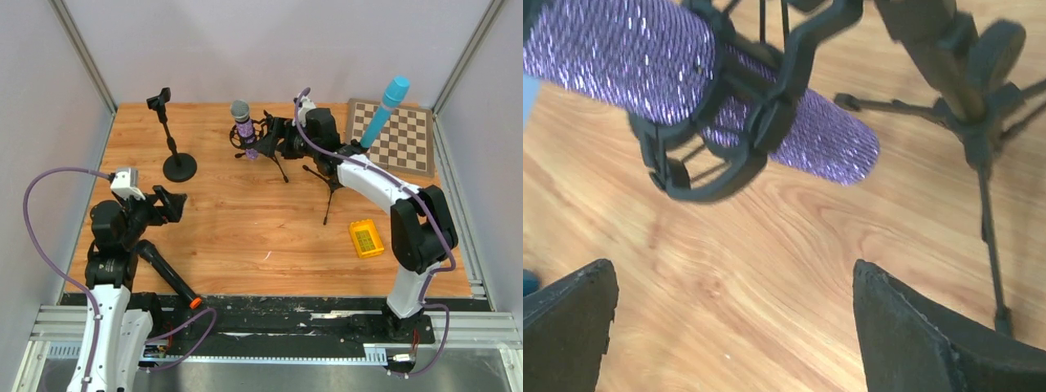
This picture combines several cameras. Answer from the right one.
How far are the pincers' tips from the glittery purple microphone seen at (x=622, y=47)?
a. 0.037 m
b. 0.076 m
b
